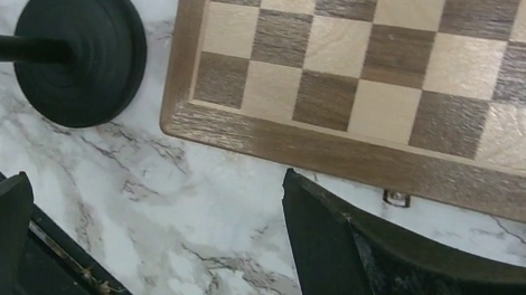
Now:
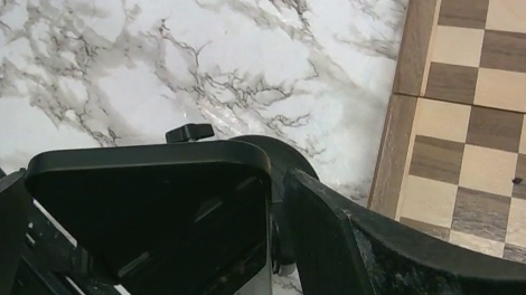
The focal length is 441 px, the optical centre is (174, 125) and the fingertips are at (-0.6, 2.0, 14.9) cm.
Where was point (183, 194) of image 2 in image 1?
out of view
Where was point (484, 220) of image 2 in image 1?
[283, 45]
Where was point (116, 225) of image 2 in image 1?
out of view
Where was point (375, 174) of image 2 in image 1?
[178, 6]
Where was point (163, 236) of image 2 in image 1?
out of view
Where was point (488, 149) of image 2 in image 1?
out of view
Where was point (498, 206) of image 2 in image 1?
[299, 26]
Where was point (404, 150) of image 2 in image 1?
out of view
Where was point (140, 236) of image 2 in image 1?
out of view
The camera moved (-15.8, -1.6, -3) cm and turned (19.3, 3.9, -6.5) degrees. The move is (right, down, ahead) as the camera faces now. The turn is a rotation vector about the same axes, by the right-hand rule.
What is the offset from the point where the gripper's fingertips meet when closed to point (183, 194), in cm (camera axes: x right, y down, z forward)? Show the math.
Same point in image 1: out of view, so can't triangulate
Estimated depth ≈ 14.6 cm
Right of the camera = (x - centre x) × depth / focal length = (183 - 174) × 14.6 / 441 = 0.3 cm
Down from the camera = (y - centre y) × depth / focal length = (194 - 125) × 14.6 / 441 = 2.3 cm
From the fingertips = (right, down, depth) - fingertips = (0.3, 2.3, 14.6) - (-0.6, 2.0, 14.9) = (0.9, 0.3, -0.3) cm
Between the fingers? yes
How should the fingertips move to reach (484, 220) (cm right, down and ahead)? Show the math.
Same point in image 1: (283, 45)
Lens distortion: small
Corrected for the turn = (283, 45) rotated by (-19.3, -3.9, 6.5) degrees = (251, 206)
Parallax in x = 251 - 484 = -233 px
Pixels from centre = 251 - 174 = 77 px
Depth = (focal length × move right - pixels from centre × move ahead) / parallax = (441 × (-15.8) - 77 × (-3)) / (-233) = (-6967.8 - (-231)) / (-233) = -6736.8 / (-233) = 28.9 cm
Right of the camera ≈ 20.6 cm
Down from the camera ≈ 6.4 cm
From the fingertips = (right, down, depth) - fingertips = (20.6, 6.4, 28.9) - (-0.6, 2.0, 14.9) = (21.2, 4.4, 14.0) cm
Between the fingers? no
